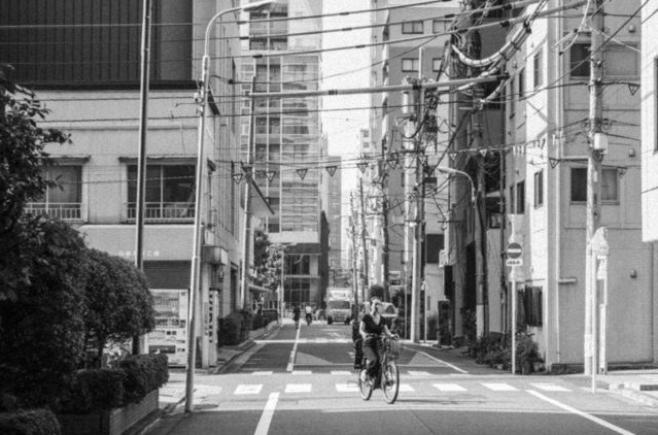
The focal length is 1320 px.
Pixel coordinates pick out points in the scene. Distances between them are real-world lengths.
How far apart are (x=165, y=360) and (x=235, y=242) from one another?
4115 centimetres

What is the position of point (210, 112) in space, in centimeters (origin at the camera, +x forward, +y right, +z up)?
(4477, -399, 353)

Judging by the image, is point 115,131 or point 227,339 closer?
point 115,131

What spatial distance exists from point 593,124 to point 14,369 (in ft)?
59.2

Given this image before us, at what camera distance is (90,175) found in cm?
4650

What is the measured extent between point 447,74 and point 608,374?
3917cm

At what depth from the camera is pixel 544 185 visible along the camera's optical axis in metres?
38.5

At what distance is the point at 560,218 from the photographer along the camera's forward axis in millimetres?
36073

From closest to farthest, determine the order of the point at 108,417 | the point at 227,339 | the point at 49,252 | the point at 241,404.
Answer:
the point at 49,252
the point at 108,417
the point at 241,404
the point at 227,339

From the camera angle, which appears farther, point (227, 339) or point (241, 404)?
point (227, 339)

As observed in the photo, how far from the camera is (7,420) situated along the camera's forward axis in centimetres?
1274

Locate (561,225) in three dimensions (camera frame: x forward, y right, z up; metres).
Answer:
(36.38, 6.46, -0.21)

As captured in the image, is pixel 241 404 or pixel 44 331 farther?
pixel 241 404

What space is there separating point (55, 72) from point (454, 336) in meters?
21.7

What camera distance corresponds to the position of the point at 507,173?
4701 centimetres

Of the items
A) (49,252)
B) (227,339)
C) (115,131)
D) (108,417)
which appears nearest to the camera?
(49,252)

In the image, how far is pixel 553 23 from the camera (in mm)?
37190

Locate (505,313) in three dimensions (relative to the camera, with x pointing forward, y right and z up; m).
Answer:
(46.07, 6.19, -3.38)

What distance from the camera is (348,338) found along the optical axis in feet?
227

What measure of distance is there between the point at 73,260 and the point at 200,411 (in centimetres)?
1011

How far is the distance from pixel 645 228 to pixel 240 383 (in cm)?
1069

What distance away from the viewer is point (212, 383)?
3342 centimetres

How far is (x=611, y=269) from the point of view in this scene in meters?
36.5
